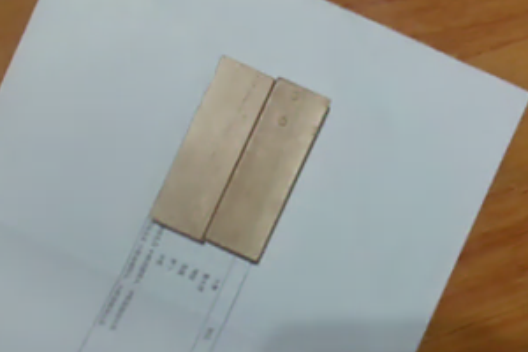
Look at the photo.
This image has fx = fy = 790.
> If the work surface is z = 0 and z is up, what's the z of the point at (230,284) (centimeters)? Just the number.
0.0
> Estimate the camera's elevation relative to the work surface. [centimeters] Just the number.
34.6
